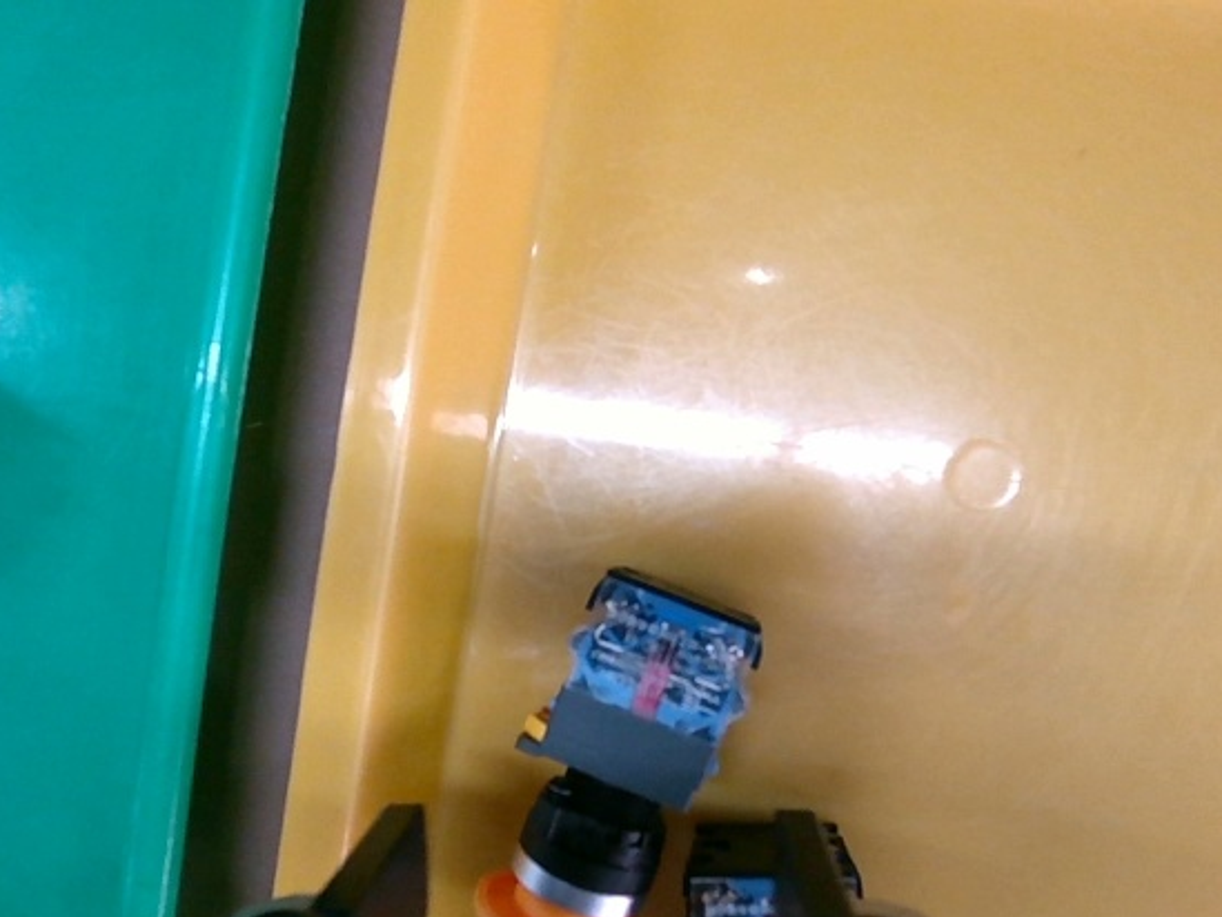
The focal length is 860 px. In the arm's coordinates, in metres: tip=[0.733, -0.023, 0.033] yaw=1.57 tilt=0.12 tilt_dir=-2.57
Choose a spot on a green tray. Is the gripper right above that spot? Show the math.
Green tray: pixel (114, 123)
Where the gripper would land: (609, 838)
Error right in the image ≈ -0.117 m
Error up in the image ≈ 0.156 m
Image right, in the arm's axes = (cos(yaw), sin(yaw)) = (cos(1.57), sin(1.57)) = (0.001, 1.000)
Image up, in the arm's axes = (-sin(yaw), cos(yaw)) = (-1.000, 0.001)
Move = error right × image right + error up × image up = -0.117 × (0.001, 1.000) + 0.156 × (-1.000, 0.001) = (-0.156, -0.117) m
Target = tip + move = (0.733, -0.023) + (-0.156, -0.117) = (0.577, -0.140) m
Distance to move = √((-0.156)² + (-0.117)²) = 0.195 m
Lined up (within 0.02 m)? 0.195 ≥ 0.02, so no
